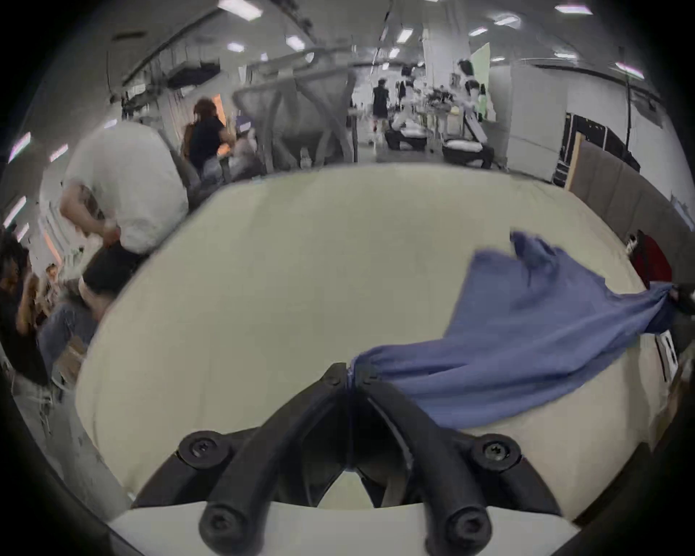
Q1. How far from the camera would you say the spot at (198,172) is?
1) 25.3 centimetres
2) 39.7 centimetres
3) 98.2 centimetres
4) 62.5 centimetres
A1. 3)

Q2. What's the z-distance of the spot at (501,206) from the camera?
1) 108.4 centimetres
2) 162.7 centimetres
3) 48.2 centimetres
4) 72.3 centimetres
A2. 3)

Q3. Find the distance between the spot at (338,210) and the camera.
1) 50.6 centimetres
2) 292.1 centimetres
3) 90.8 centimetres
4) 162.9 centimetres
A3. 1)

